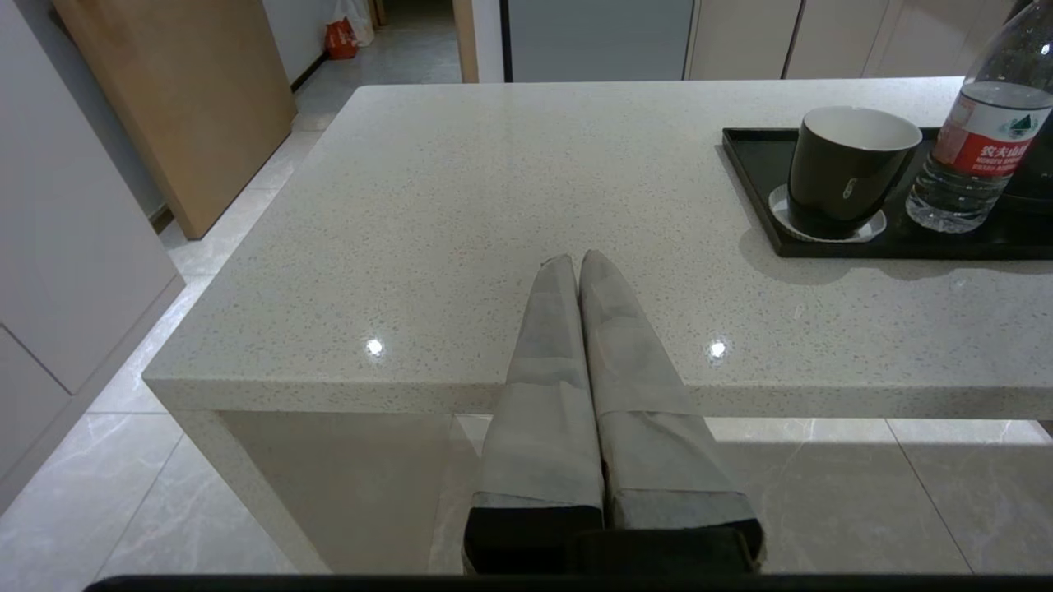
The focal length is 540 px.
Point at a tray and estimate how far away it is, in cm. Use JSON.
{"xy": [1014, 235], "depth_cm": 49.2}
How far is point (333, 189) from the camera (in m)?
0.592
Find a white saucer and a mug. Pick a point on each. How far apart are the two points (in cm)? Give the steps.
White saucer: pixel (875, 224), depth ~ 50.1 cm
Mug: pixel (857, 142), depth ~ 45.9 cm
Gap in the image plane ~ 7.8 cm
Depth gap = 50.1 - 45.9 = 4.2 cm
Distance = sqrt(gap in the image plane**2 + depth gap**2) = sqrt(7.8**2 + 4.2**2) = 8.9 cm
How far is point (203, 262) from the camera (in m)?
1.867
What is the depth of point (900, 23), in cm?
169.5
